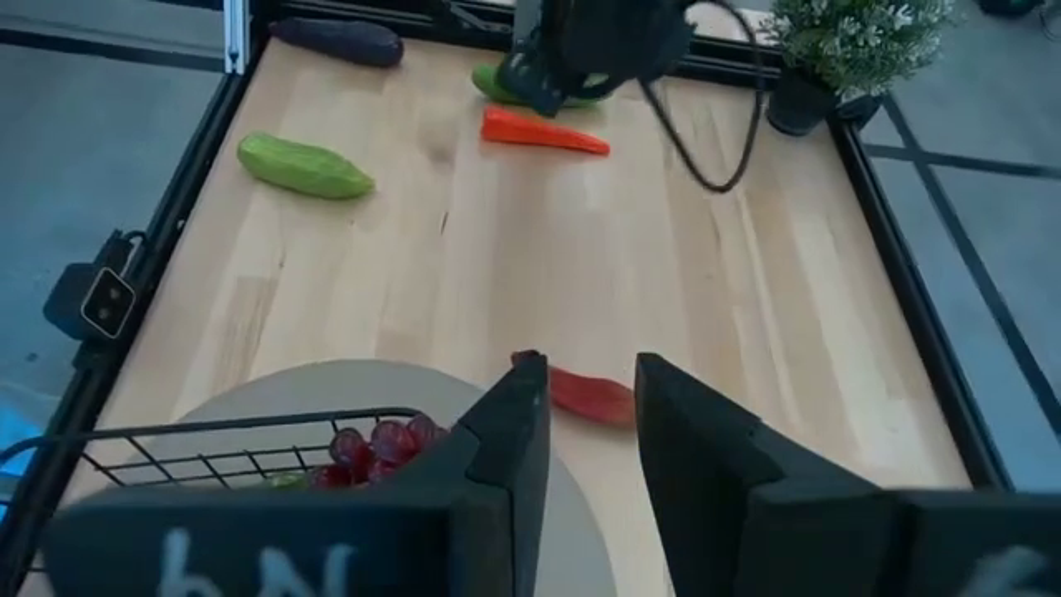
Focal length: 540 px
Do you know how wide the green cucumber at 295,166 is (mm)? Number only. 43
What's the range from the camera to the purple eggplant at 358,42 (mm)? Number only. 610
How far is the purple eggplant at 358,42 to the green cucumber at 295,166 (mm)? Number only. 207
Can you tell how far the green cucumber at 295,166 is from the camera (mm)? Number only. 495
